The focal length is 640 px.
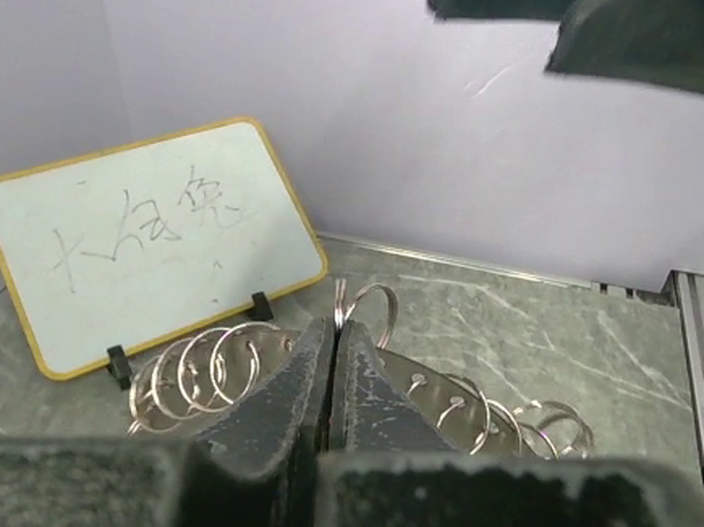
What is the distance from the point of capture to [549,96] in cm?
65.9

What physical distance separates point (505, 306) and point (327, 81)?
32.5 cm

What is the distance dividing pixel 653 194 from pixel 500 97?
0.20 m

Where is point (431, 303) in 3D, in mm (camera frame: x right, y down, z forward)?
(87, 43, 694)

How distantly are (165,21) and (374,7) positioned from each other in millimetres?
257

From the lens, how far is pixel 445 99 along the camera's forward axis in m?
0.70

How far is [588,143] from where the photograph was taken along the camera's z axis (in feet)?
2.22

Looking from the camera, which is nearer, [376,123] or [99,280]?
[99,280]

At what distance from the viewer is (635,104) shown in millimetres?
643

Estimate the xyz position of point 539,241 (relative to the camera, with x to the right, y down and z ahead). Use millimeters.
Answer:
(229, -27, 767)

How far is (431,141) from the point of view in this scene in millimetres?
732

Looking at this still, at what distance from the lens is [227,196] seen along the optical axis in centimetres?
68.7

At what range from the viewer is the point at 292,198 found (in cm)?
71.3

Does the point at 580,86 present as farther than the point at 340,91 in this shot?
No

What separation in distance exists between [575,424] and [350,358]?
1.673ft

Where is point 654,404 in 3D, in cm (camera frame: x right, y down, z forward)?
(28.3, 13.2, 58.3)

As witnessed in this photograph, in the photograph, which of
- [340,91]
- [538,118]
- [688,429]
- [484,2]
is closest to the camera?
[484,2]

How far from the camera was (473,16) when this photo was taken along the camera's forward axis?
163 mm

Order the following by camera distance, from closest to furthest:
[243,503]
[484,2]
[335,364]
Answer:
1. [243,503]
2. [335,364]
3. [484,2]

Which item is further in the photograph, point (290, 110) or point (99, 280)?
point (290, 110)

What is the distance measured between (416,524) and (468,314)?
26.02 inches

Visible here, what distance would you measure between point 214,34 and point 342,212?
0.27 m

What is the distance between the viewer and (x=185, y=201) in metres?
0.67
